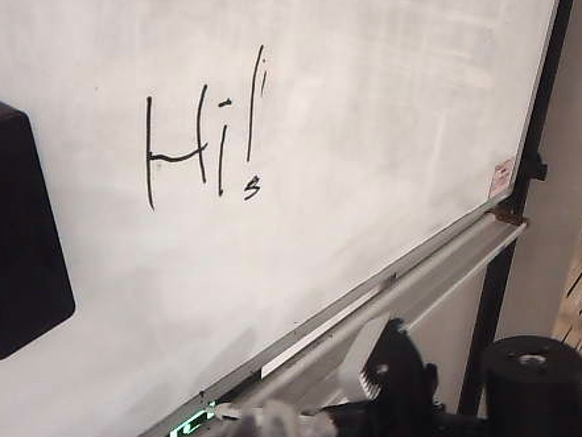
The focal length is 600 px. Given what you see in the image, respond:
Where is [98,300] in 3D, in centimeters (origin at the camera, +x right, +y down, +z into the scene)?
(-12.4, 5.2, 39.4)

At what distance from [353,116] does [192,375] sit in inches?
10.80

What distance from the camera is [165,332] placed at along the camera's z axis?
18.10 inches

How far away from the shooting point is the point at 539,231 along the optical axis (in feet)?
3.788

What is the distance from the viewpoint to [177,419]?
0.509 m

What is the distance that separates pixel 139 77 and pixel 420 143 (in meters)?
0.434

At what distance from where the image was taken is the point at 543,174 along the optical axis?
109.6 cm

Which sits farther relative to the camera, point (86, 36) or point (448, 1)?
point (448, 1)

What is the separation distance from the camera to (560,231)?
1.132 m

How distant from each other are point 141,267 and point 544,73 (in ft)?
2.813

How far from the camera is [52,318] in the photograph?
335 mm

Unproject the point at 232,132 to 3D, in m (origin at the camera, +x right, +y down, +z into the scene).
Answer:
(-0.042, -0.063, 0.438)

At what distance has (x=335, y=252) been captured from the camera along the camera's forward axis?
640 mm

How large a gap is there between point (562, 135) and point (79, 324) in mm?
938

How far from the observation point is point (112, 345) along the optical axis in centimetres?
42.0

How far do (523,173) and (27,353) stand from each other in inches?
37.96

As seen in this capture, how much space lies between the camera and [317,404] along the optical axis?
1.903 feet

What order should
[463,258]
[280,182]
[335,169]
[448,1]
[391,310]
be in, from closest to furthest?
[280,182] → [335,169] → [448,1] → [391,310] → [463,258]

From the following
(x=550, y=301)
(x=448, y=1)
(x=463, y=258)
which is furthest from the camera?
(x=550, y=301)

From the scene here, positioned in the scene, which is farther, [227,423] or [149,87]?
[227,423]

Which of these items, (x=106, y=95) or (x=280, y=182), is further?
(x=280, y=182)

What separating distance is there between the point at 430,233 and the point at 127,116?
0.588m

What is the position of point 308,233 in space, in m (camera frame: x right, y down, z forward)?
(0.017, 0.014, 0.577)
